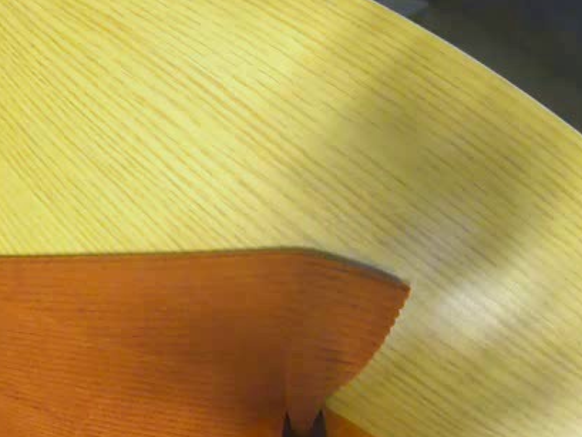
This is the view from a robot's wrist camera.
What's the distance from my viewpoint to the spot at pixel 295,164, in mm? 145 mm from the camera.
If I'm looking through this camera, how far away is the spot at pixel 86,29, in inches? Around 6.8 in.
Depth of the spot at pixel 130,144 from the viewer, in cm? About 16.2 cm from the camera.
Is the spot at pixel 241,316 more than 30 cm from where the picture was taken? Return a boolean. False
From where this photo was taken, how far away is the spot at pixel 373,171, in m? 0.139 m or so.
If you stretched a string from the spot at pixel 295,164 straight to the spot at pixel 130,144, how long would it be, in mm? Just about 65 mm.
